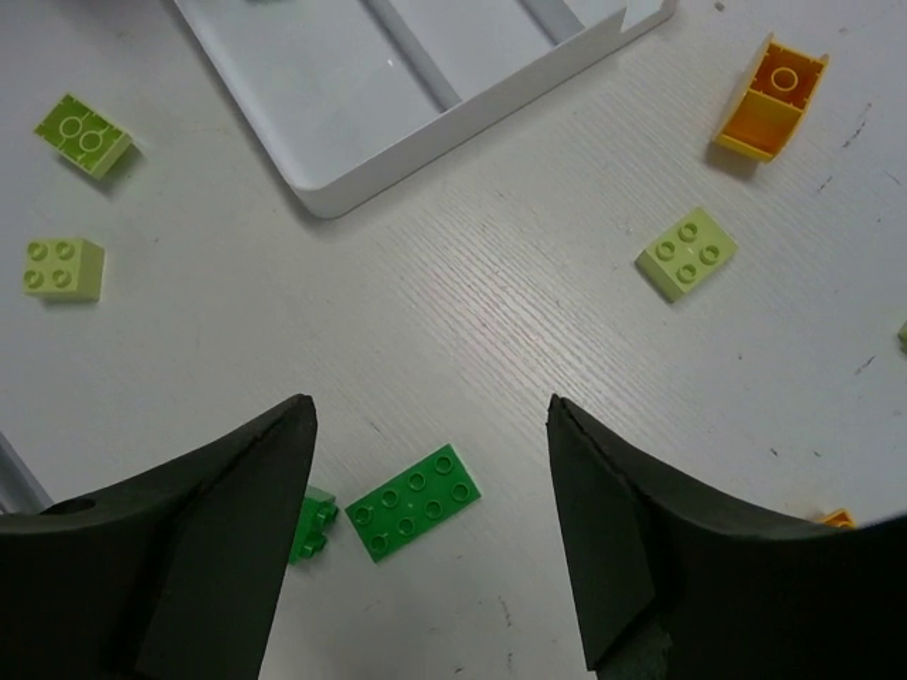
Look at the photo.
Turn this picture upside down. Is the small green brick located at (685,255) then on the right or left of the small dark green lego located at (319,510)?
Left.
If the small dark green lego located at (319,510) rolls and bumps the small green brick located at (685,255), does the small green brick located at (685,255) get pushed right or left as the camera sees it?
Right.
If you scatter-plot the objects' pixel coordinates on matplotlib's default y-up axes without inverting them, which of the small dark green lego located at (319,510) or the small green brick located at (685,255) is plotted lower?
The small green brick.
